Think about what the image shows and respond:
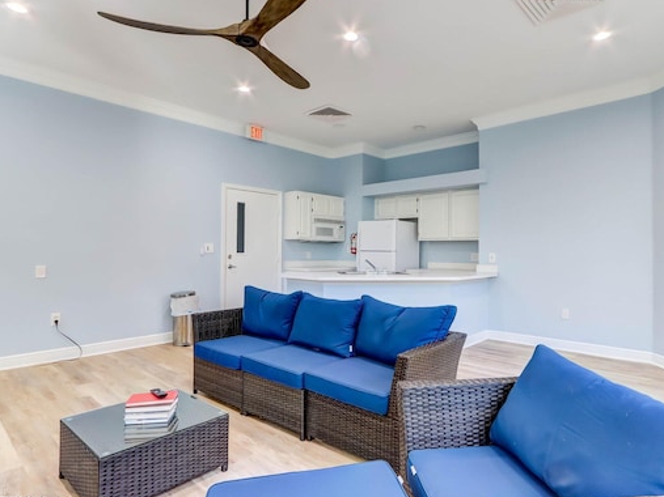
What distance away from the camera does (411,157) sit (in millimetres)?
6504

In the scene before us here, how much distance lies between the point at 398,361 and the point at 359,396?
31 cm

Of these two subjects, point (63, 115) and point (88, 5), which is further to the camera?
point (63, 115)

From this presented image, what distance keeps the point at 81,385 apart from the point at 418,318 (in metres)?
2.89

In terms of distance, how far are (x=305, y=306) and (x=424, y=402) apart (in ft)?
4.98

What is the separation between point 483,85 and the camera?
4058 mm

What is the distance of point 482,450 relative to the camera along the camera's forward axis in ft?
4.49

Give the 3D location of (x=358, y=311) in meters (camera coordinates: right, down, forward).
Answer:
(0.19, 0.44, 2.62)

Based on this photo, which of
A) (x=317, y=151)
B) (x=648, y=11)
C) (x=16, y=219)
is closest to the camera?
(x=648, y=11)

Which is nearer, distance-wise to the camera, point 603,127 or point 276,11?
point 276,11

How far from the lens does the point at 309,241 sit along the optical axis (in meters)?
6.49

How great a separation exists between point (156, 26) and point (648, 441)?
2991 mm

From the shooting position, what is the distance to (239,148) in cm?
551

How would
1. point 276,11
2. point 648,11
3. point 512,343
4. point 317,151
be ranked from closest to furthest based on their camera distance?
point 276,11 < point 648,11 < point 512,343 < point 317,151

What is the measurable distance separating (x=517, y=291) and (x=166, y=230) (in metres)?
4.41

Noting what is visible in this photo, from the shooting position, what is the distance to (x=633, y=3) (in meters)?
2.65

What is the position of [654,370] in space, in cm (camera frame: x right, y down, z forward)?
(309, 117, 350)

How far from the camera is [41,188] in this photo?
398 cm

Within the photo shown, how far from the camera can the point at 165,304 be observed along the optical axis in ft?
15.8

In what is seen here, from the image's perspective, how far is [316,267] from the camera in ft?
21.7

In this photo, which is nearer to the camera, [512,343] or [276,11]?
[276,11]

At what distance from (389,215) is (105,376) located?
4.51m

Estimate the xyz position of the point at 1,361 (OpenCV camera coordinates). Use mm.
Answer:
(-3051, 1054, 3750)
